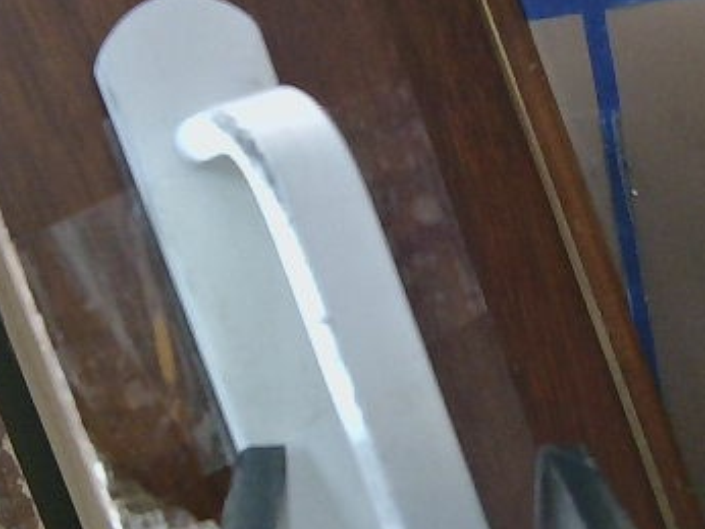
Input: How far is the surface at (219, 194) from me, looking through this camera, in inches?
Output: 6.1 in.
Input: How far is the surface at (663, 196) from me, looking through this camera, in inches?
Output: 11.3 in.
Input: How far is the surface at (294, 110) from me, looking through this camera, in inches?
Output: 5.4 in.
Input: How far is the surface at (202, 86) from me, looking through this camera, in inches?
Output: 6.1 in.
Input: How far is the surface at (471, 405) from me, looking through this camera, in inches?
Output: 6.9 in.
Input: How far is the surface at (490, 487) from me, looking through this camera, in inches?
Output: 6.9 in.
